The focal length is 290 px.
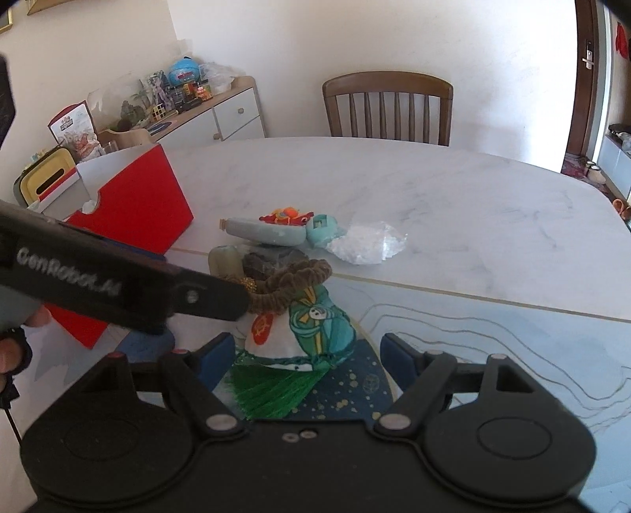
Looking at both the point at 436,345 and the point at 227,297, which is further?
the point at 436,345

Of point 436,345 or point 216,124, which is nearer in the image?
point 436,345

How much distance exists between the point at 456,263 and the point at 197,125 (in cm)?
88.2

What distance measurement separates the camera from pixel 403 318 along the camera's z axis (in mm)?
207

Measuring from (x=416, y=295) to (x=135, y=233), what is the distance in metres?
0.277

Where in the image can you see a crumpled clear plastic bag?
[367,243]

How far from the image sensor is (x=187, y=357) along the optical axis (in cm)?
9.2

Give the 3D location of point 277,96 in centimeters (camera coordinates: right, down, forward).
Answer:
(-13.3, -72.0, 106.3)

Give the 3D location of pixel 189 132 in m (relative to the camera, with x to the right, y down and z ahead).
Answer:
(-0.371, -0.423, 0.785)

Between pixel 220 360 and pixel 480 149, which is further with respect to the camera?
pixel 480 149

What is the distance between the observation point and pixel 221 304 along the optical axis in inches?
4.98

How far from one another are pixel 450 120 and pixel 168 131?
89.9 cm

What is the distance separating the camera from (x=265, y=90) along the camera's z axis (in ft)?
3.474

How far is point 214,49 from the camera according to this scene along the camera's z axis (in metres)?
0.953

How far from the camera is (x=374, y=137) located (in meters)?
1.010

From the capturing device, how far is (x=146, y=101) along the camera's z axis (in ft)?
2.707

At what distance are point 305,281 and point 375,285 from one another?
0.262ft

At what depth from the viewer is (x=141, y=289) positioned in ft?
0.283
